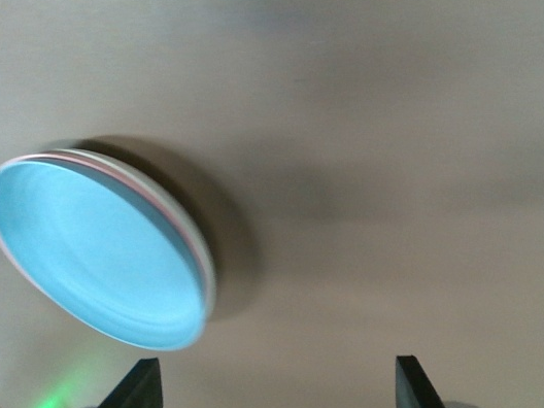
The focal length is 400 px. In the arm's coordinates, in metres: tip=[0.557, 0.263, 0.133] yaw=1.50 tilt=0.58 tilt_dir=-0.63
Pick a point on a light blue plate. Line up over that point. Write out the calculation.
Light blue plate: pixel (96, 246)
Spot straight below the gripper: (352, 200)
Gap right in the picture: about -0.219 m
Gap up in the picture: about -0.075 m
Picture right, in the arm's axes = (cos(yaw), sin(yaw)) = (cos(1.50), sin(1.50)) = (0.071, 0.997)
Picture up, in the arm's axes = (-sin(yaw), cos(yaw)) = (-0.997, 0.071)
Move = gap right * picture right + gap up * picture up = -0.219 * (0.071, 0.997) + (-0.075) * (-0.997, 0.071) = (0.059, -0.224) m
Goal = tip + move = (0.557, 0.263) + (0.059, -0.224) = (0.616, 0.039) m
Length of the move = sqrt(0.059^2 + (-0.224)^2) = 0.232 m
Lined up before the move (within 0.02 m)? 0.232 >= 0.02, so no
